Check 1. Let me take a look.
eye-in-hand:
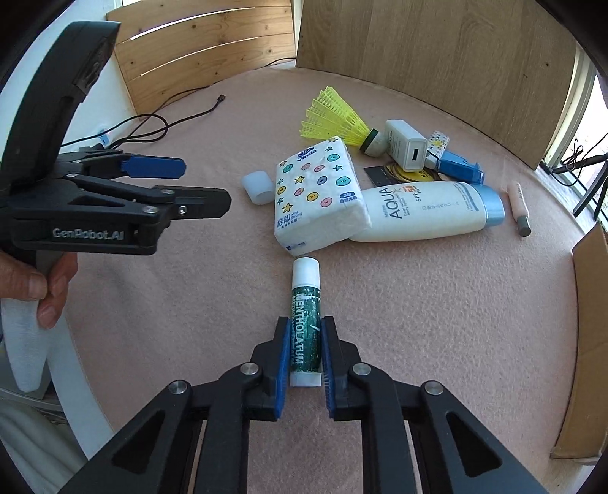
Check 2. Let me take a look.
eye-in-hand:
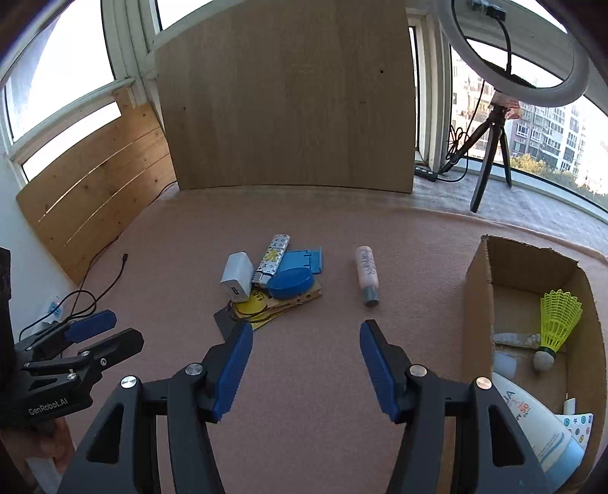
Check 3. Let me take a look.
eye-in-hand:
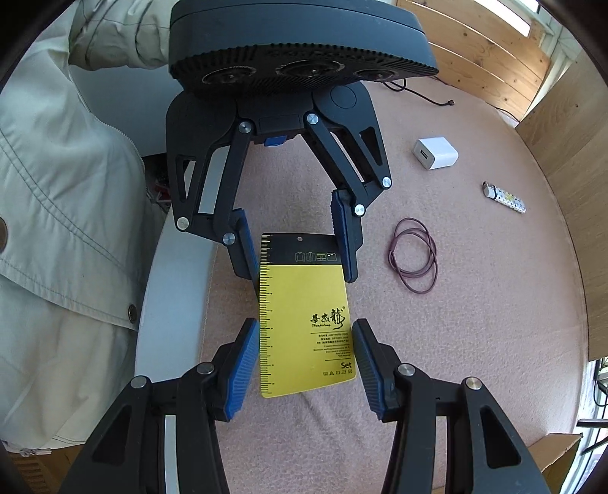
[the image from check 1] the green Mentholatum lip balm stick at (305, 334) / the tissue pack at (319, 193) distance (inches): 3.0
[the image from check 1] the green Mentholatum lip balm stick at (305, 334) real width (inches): 0.6
